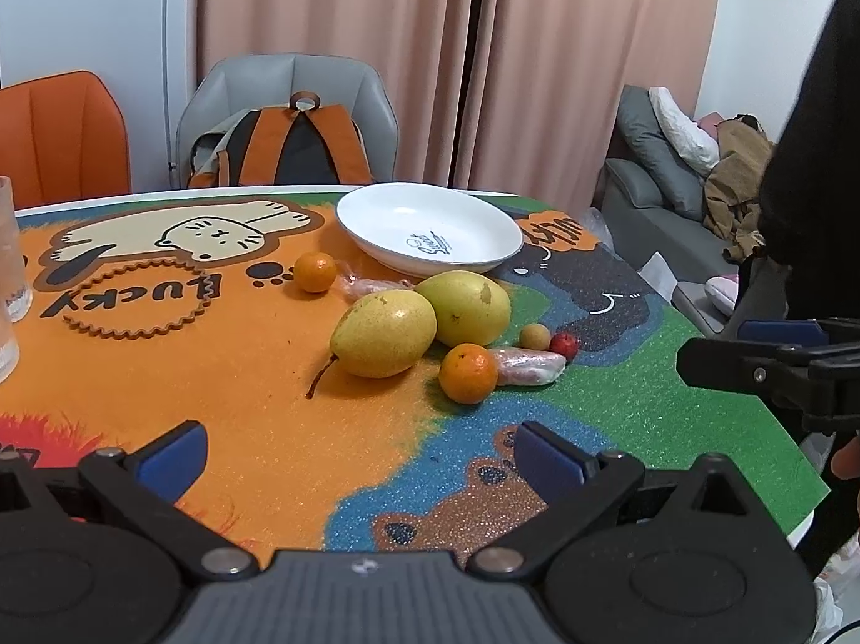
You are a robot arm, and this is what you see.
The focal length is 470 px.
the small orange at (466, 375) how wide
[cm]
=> Just about 4.2 cm.
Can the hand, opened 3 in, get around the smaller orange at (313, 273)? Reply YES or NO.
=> YES
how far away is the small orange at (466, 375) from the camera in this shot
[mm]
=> About 317 mm.
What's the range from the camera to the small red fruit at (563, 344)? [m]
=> 0.374 m or so.
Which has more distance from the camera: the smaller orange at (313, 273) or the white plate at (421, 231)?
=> I think the white plate.
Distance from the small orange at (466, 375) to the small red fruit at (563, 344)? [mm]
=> Just about 117 mm.
